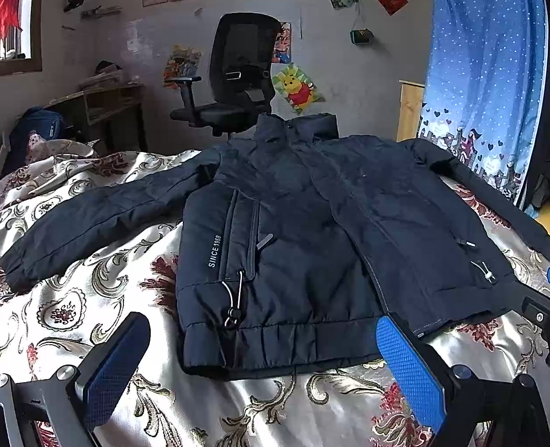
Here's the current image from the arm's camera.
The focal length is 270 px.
Input: Tell me the distance from the viewpoint to the point at [291, 292].
Output: around 25.5 cm
Input: If you measured from the camera, would the floral satin bedspread seen at [223, 428] or the point at [155, 276] be closer?
Output: the floral satin bedspread seen at [223, 428]
Input: Where along the depth axis is the navy padded jacket seen at [294, 230], counting from the camera?
Output: around 34.1 cm
Input: how far away is the point at [306, 363] from the camera in this shot
Output: around 22.7 cm
